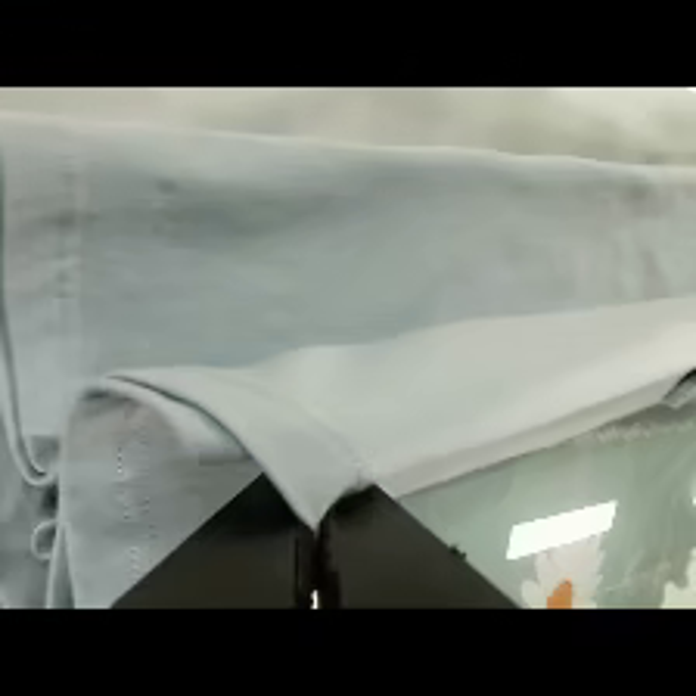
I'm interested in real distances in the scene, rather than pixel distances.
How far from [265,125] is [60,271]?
84mm

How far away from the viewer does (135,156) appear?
0.215 metres

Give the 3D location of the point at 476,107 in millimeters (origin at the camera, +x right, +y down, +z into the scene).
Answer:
(65, -107, 316)

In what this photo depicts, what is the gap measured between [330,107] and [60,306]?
118 mm

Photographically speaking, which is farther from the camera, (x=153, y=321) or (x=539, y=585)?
(x=539, y=585)

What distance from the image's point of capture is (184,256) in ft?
0.768

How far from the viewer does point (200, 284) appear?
0.785 ft

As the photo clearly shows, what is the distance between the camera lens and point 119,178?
0.215 metres

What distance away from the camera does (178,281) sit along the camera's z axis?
0.768 feet

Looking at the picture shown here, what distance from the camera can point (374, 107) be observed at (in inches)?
10.89

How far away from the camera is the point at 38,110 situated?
0.649ft

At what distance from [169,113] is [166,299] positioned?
56 mm

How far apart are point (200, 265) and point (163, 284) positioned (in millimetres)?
14

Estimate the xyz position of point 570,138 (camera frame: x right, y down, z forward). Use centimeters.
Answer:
(12.0, -10.8, 36.3)

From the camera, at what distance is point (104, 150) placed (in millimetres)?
210

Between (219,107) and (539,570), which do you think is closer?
(219,107)

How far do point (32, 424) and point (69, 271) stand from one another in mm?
44

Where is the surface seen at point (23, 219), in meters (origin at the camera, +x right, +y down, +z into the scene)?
(-0.081, -0.038, 0.201)

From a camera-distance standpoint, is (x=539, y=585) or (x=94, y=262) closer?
(x=94, y=262)

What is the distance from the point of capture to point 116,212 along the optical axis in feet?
0.712

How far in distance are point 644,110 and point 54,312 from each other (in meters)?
0.337
